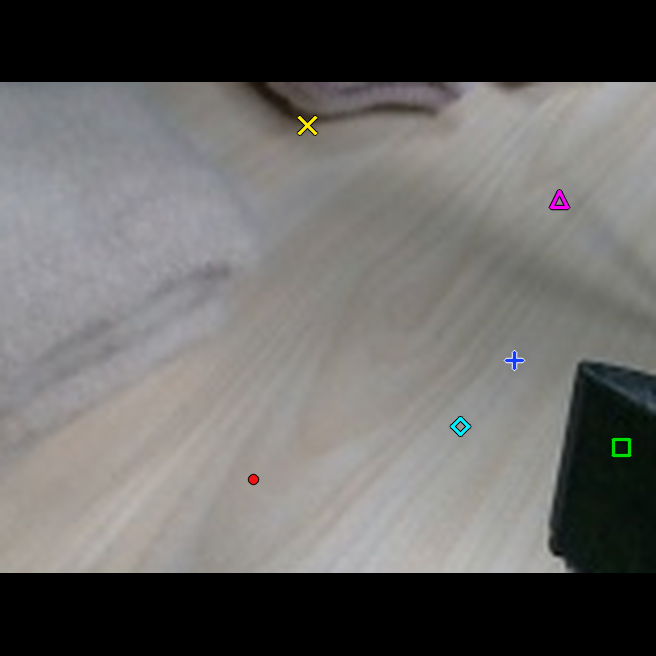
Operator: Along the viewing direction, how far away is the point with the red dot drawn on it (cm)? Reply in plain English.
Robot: The camera sees the point with the red dot drawn on it at a depth of 17.4cm.
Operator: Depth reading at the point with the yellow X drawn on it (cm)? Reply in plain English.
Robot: From the viewpoint of this photo, the point with the yellow X drawn on it is 26.5cm away.
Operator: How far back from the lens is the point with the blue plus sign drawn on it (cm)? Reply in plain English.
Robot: From where the picture was taken, the point with the blue plus sign drawn on it is about 24.1cm away.
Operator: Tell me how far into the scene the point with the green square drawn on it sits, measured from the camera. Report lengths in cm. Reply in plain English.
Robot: From the look of it, the point with the green square drawn on it is 9.5cm from the camera.
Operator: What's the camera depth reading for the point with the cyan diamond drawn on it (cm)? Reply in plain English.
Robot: Seen from the camera, the point with the cyan diamond drawn on it lies at a depth of 21.4cm.
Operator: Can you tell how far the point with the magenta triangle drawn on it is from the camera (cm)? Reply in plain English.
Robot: Seen from the camera, the point with the magenta triangle drawn on it lies at a depth of 30.8cm.
